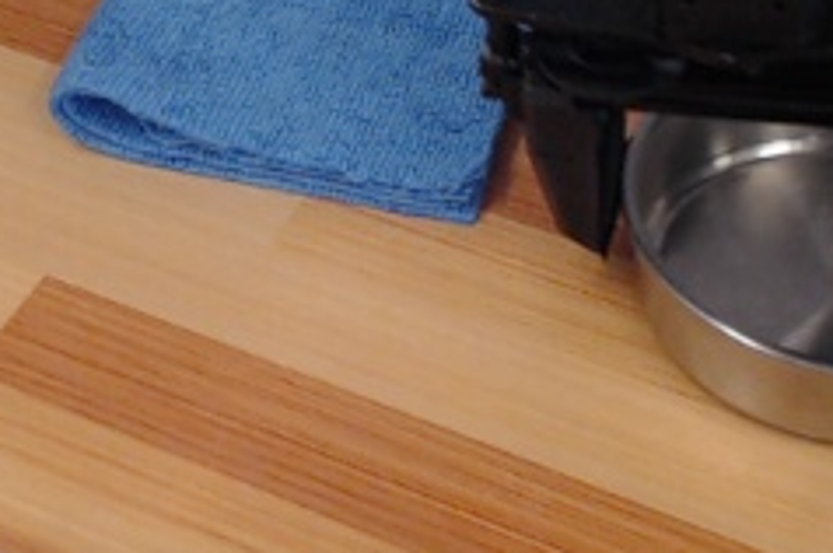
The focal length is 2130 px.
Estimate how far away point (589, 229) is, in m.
0.443
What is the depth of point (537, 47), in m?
0.415
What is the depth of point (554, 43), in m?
0.415
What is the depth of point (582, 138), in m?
0.419
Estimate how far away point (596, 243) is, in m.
0.446
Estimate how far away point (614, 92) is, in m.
0.421
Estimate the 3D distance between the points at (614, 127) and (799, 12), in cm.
6.7
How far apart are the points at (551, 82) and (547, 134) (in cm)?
1.2
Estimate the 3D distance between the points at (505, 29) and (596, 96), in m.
0.022
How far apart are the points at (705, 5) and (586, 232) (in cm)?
7.2
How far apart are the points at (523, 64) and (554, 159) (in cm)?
2.0
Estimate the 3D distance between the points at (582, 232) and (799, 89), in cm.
5.9
